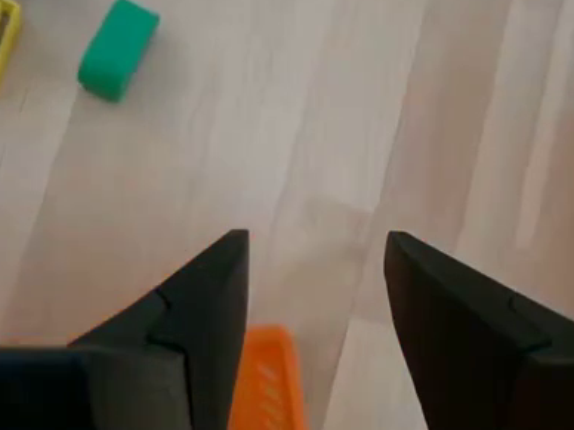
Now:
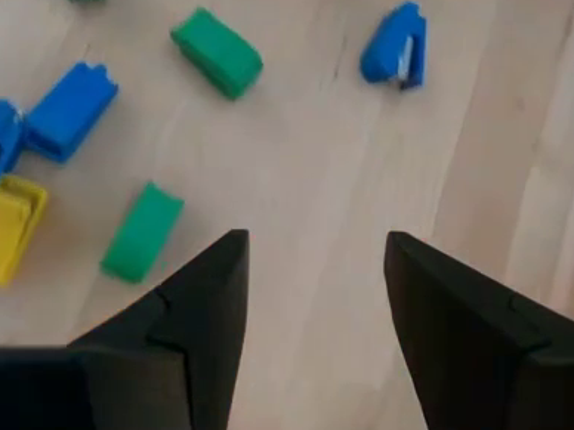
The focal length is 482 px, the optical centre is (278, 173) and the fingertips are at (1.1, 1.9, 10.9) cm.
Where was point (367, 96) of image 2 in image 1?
out of view
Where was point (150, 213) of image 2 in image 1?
[122, 24]
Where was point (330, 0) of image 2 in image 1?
out of view
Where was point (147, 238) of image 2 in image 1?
[122, 51]
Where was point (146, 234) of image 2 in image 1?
[121, 47]
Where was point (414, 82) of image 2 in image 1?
out of view
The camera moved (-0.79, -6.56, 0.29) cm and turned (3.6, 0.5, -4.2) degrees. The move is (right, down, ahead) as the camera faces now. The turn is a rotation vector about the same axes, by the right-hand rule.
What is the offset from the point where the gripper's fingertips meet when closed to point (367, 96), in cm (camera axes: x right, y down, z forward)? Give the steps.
Match in image 1: out of view, so can't triangulate
Depth by eye ≈ 23.2 cm
Right of the camera = (x − centre x) × depth ÷ focal length = (367 − 278) × 23.2 ÷ 482 = 4.3 cm
Down from the camera = (y − centre y) × depth ÷ focal length = (96 − 173) × 23.2 ÷ 482 = -3.7 cm
Offset = (right, down, depth) − fingertips = (4.3, -3.7, 23.2) − (1.1, 1.9, 10.9) = (3.2, -5.6, 12.3) cm
If I closed now, would that point be between the fingertips? no
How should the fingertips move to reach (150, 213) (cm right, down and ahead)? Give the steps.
Match in image 1: (122, 24)
Lens distortion: small
Corrected for the turn = (122, 24) rotated by (-3.6, -0.5, 4.2) degrees = (130, 45)
Shift in y = 45 − 213 = -168 px
Pixels from centre = 45 − 173 = -128 px
Depth = (focal length × move down − pixels from centre × move ahead) ÷ shift = (482 × (-6.56) − (-128) × 0.29) ÷ (-168) = (-3161.92 − (-37.12)) ÷ (-168) = -3124.8 ÷ (-168) = 18.6 cm
Right of the camera = (x − centre x) × depth ÷ focal length = (150 − 278) × 18.6 ÷ 482 = -4.9 cm
Down from the camera = (y − centre y) × depth ÷ focal length = (213 − 173) × 18.6 ÷ 482 = 1.5 cm
Offset = (right, down, depth) − fingertips = (-4.9, 1.5, 18.6) − (1.1, 1.9, 10.9) = (-6.0, -0.4, 7.7) cm
If I closed now, would that point be between the fingertips? no
